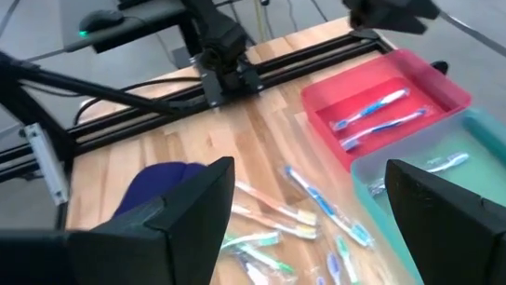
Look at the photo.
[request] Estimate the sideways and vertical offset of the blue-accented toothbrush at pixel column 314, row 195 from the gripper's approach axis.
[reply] 4.2 centimetres right / 23.6 centimetres down
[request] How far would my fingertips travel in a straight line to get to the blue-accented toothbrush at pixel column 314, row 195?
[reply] approx. 40.3 centimetres
